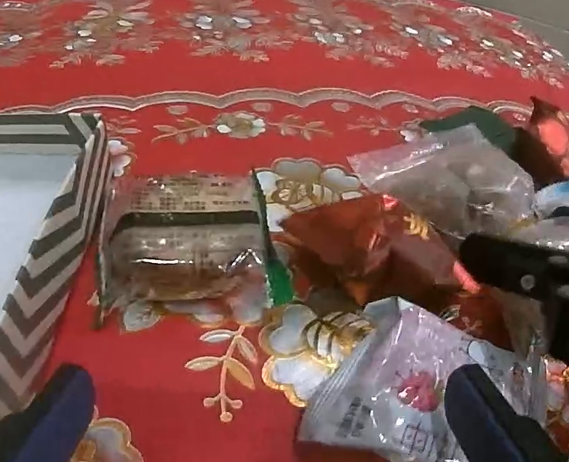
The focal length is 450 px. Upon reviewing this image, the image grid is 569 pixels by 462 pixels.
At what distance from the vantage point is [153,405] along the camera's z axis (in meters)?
0.127

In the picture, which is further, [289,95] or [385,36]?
[385,36]

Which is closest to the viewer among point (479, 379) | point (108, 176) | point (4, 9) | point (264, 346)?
point (479, 379)

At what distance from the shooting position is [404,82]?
0.312m

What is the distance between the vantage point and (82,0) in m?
0.393

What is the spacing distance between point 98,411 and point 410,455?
9.4 cm

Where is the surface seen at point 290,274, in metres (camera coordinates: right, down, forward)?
(0.002, 0.017, 0.172)

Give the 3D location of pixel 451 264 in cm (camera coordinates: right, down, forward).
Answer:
(6.1, 1.2, 15.4)

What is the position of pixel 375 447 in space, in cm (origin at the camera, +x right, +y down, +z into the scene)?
(2.6, 6.0, 11.2)

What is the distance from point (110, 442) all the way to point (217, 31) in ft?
1.040

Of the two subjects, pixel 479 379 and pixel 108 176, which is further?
pixel 108 176

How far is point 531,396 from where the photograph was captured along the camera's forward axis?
0.446 feet

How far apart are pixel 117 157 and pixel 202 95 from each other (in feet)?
0.248

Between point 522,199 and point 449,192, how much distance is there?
0.035 m

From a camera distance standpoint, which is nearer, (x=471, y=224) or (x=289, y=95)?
(x=471, y=224)

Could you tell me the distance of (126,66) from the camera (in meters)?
0.281

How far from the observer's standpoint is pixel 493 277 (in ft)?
0.480

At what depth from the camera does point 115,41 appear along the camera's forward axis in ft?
1.026

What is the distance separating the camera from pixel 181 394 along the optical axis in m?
0.131

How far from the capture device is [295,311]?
160mm

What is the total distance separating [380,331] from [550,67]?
45.4 centimetres

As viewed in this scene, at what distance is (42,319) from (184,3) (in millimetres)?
367

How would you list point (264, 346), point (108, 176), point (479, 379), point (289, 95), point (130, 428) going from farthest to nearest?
1. point (289, 95)
2. point (108, 176)
3. point (264, 346)
4. point (130, 428)
5. point (479, 379)
